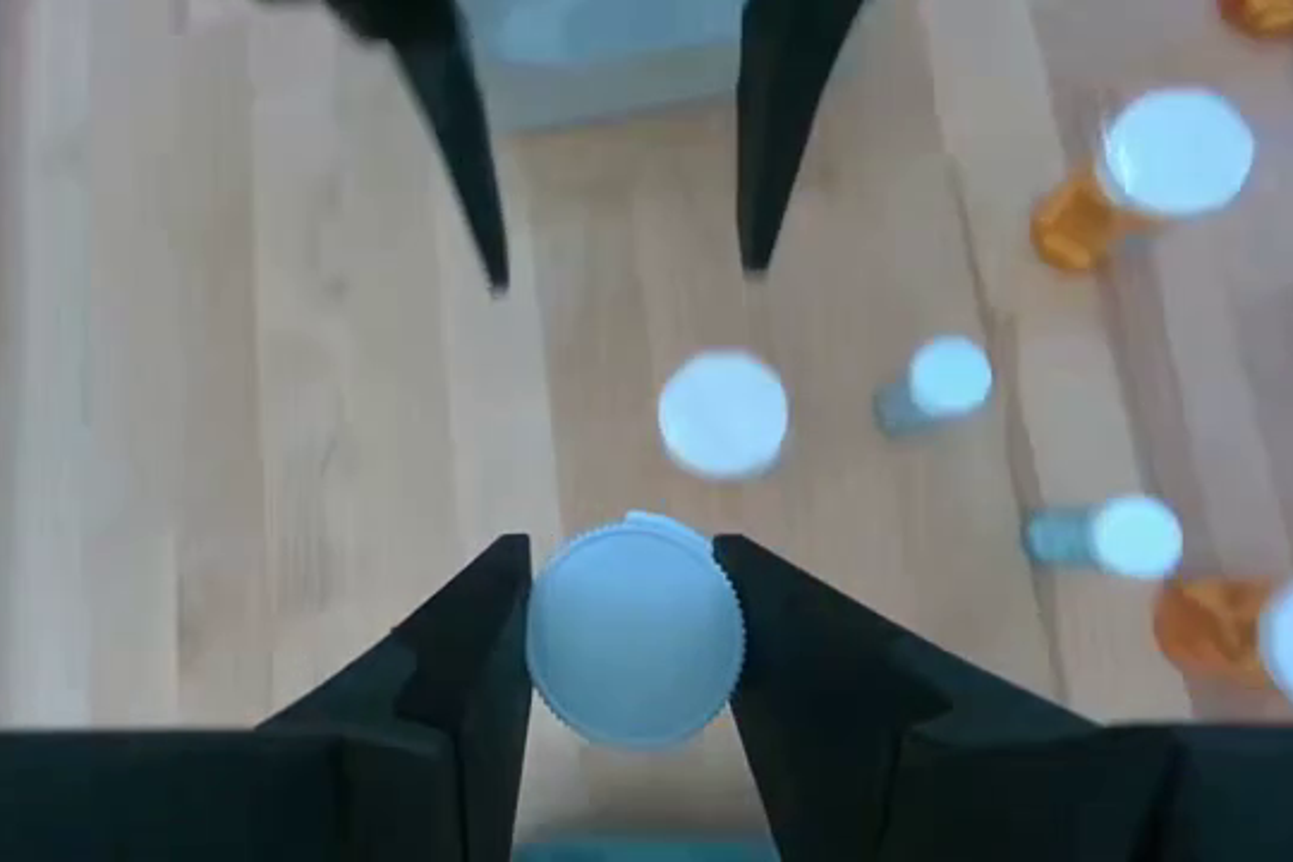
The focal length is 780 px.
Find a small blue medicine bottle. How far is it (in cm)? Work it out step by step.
Pixel: (638, 628)
Edge pixels: (583, 533), (685, 739)
Span in pixels = √((685 − 583)² + (739 − 533)²) = 230 px
Actual span ≈ 2.7 cm
Depth = focal length × actual span / span in pixels = 780 × 2.7 / 230 = 9.2 cm
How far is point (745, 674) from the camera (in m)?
0.09
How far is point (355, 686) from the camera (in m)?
0.07
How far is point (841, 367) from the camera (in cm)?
33.3
